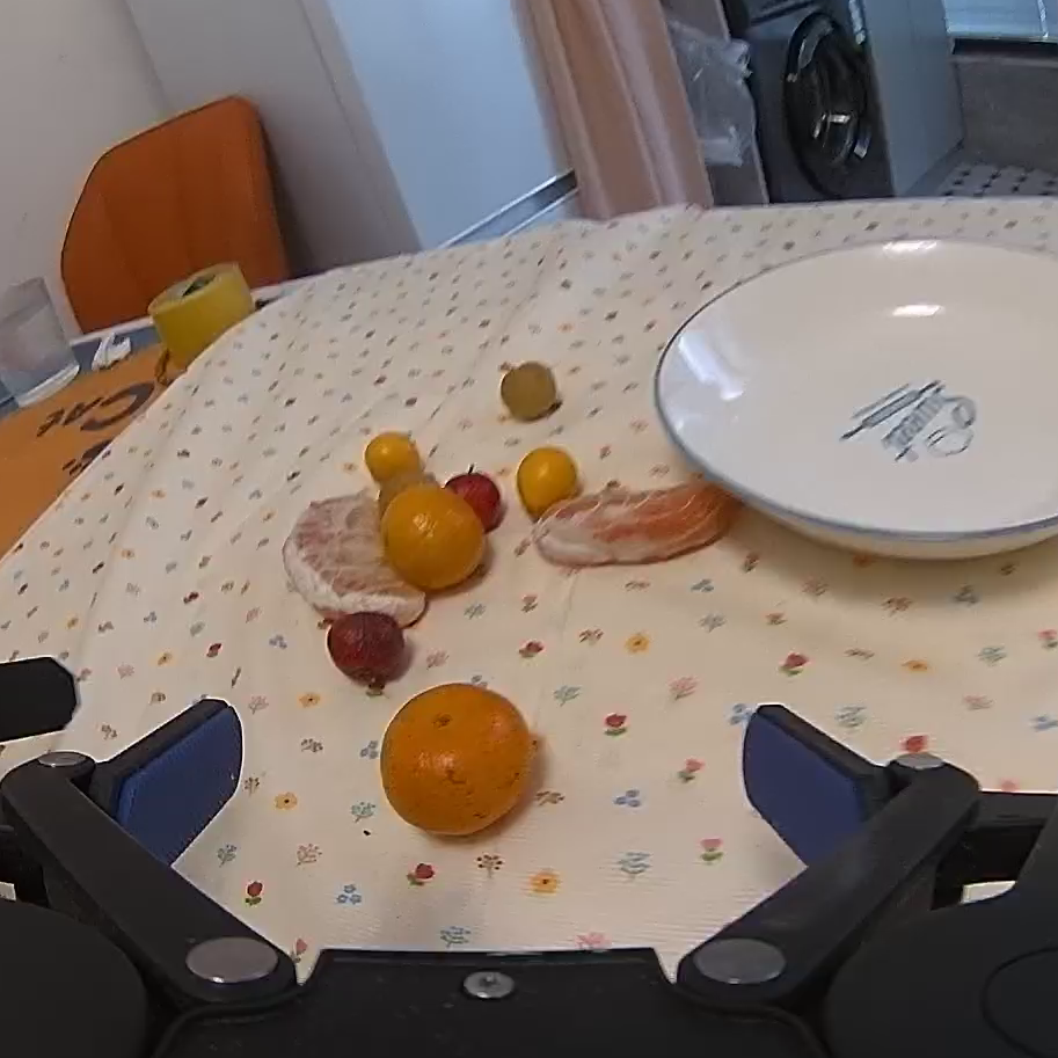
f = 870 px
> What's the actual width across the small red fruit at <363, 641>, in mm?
26
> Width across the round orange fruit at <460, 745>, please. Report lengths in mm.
40
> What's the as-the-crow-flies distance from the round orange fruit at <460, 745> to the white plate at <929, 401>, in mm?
230
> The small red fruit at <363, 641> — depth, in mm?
286
